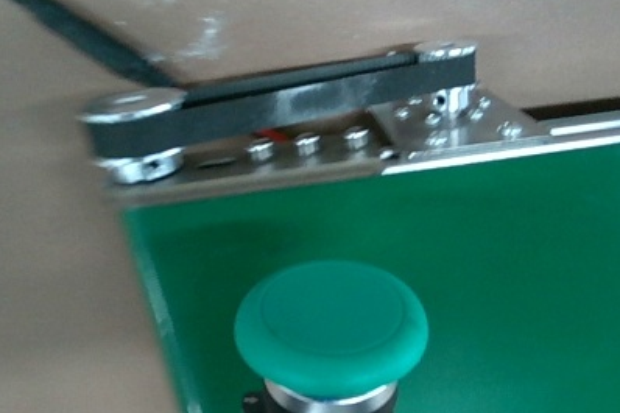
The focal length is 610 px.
Question: The green-capped button seen at <332, 331> less wide than 3 cm?
Answer: No.

